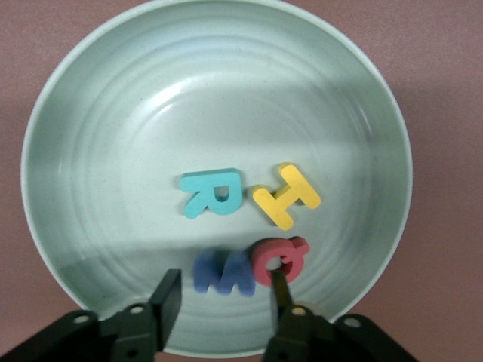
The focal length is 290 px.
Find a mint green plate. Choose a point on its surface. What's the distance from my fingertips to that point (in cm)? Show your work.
Where the fingertips would meet: at (225, 294), depth ~ 16.4 cm
Mint green plate: at (91, 90), depth ~ 14.3 cm
Forward = object depth - fingertip depth = 14.3 - 16.4 = -2.1 cm
Right of the fingertips ~ -6.5 cm
Down from the fingertips ~ -10.9 cm
Total distance = sqrt(forward**2 + right**2 + down**2) = sqrt((-2.1)**2 + (-6.5)**2 + (-10.9)**2) = 12.9 cm
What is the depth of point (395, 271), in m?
0.205
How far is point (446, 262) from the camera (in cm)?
20.7
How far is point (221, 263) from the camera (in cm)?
18.8
